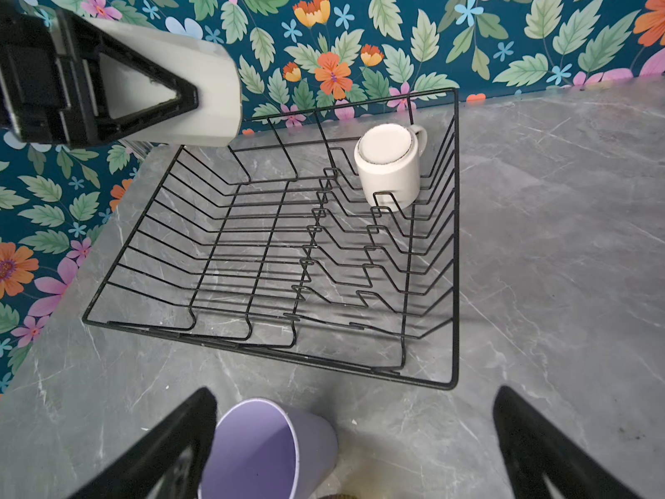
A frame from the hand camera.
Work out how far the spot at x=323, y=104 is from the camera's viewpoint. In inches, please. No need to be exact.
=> 22 inches
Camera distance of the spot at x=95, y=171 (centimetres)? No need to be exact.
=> 71 centimetres
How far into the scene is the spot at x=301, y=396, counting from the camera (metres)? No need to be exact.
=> 0.36 metres
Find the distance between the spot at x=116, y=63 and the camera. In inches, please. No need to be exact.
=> 7 inches
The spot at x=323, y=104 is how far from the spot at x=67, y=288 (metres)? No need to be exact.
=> 0.64 metres
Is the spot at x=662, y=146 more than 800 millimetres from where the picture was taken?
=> no
